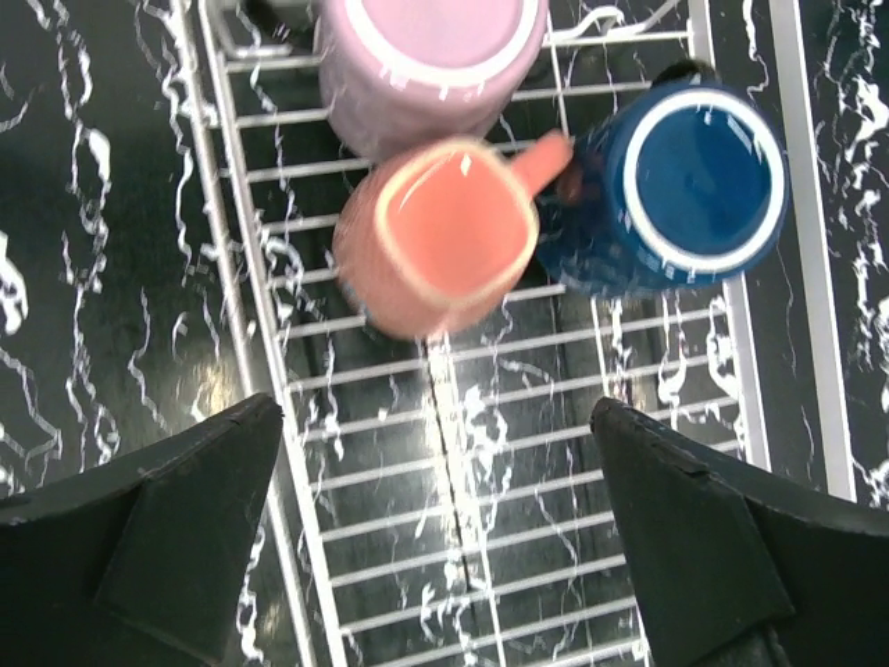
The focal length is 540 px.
- side offset the mauve cup @ (414, 72): Left 1.0 cm
- the mauve cup @ (414, 72) camera depth: 18.8 cm
- the dark blue mug @ (668, 200) left or right of hand: Right
- gripper tip distance to the terracotta cup @ (436, 232): 5.9 cm
